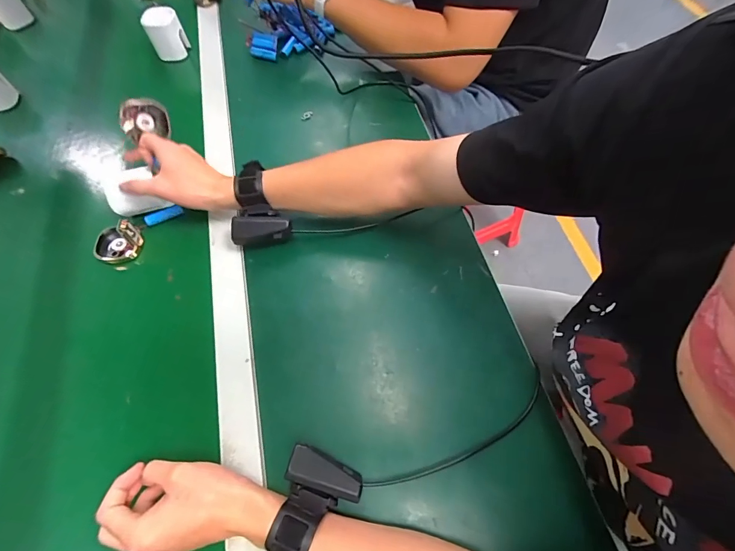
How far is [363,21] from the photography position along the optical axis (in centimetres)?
57.7

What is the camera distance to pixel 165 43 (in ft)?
2.238

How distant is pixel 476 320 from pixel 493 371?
60mm

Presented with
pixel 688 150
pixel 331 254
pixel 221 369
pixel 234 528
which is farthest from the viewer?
pixel 331 254

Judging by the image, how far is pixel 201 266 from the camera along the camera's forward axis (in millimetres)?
488

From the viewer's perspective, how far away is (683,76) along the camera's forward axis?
0.190 m

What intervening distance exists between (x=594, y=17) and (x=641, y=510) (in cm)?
74.2

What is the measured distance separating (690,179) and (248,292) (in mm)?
412

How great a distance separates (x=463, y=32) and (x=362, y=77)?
0.559 feet

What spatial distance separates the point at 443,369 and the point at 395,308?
0.289 feet

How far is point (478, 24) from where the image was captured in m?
0.538

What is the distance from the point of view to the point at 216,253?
0.489 meters

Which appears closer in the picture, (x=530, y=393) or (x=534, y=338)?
(x=530, y=393)

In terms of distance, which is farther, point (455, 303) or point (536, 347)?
point (536, 347)

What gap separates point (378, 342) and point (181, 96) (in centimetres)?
69.5

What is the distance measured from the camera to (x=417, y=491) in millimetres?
353

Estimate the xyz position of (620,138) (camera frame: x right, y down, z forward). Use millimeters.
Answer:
(148, -80, 219)

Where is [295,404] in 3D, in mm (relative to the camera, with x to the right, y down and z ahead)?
(-76, 137, 396)

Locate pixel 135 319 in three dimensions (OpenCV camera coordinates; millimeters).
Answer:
(-291, 55, 470)

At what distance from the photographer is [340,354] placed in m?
0.418

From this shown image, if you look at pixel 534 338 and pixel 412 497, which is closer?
pixel 412 497

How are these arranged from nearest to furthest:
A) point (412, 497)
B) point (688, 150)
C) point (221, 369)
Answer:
point (688, 150), point (412, 497), point (221, 369)

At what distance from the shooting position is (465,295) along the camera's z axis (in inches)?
17.64
